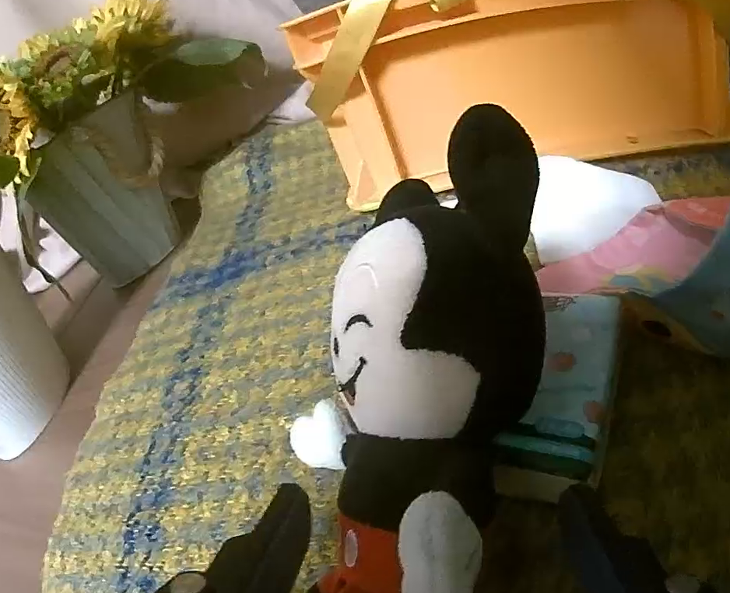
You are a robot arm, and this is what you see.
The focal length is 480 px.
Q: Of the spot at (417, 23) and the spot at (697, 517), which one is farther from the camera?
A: The spot at (417, 23).
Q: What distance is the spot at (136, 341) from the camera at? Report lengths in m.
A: 0.312 m.
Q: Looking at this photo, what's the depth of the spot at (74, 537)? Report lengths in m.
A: 0.190 m.
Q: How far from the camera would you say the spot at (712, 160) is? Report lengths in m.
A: 0.240 m.
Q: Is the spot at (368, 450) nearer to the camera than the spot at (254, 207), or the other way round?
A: The spot at (368, 450).
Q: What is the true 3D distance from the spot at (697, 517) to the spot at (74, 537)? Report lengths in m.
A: 0.271 m.
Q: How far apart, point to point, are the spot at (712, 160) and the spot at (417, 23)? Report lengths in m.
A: 0.201 m.
